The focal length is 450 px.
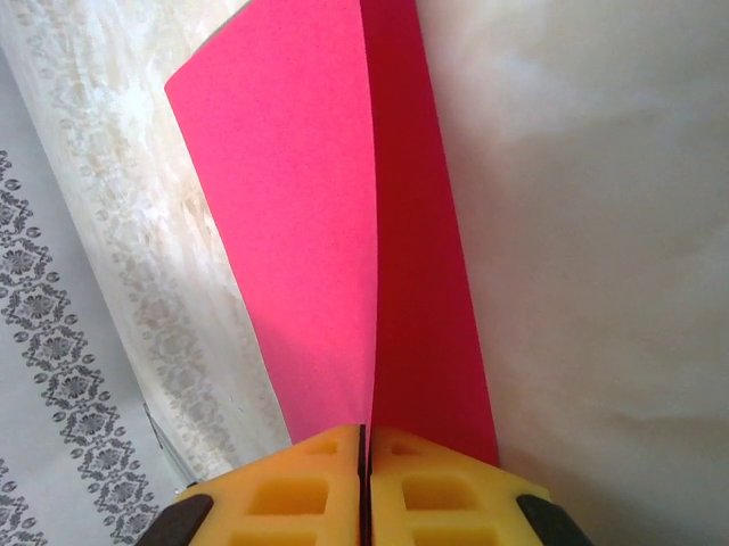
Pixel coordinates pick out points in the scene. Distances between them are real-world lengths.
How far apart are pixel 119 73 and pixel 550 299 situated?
0.195 meters

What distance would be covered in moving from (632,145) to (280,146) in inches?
2.69

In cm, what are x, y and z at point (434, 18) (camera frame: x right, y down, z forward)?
(1.0, -3.6, 6.1)

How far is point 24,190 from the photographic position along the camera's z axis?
1.753 ft

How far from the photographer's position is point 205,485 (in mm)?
67

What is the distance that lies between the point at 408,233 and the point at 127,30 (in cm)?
14.9

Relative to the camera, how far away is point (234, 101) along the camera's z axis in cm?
10.6

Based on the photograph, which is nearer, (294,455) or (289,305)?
(294,455)

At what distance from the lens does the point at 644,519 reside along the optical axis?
63mm

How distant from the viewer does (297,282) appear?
0.113 meters

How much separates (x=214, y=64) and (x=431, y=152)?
69 mm

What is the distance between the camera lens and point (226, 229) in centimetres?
14.1

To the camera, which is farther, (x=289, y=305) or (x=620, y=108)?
(x=289, y=305)

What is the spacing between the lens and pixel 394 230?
72 mm

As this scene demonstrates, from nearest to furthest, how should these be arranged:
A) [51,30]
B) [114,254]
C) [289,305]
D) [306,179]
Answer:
[306,179] → [289,305] → [51,30] → [114,254]

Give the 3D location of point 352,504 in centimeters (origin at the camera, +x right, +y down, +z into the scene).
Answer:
(-0.2, 3.1, 6.1)

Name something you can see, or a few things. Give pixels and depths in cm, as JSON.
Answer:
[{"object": "thin magenta-pink paper sheet", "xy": [302, 228], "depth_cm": 10.1}]

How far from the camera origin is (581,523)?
0.073 meters
